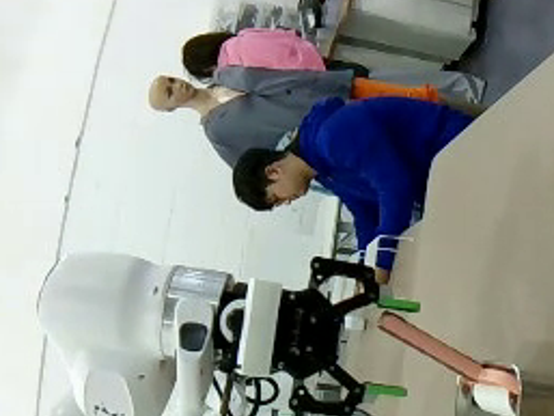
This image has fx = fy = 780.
From the camera's viewpoint, the closer of the point at (518, 354) and the point at (67, 42) is the point at (518, 354).
The camera depth at the point at (160, 106) is 3.52 meters.
The camera sees the point at (522, 285) at a depth of 0.81 meters.
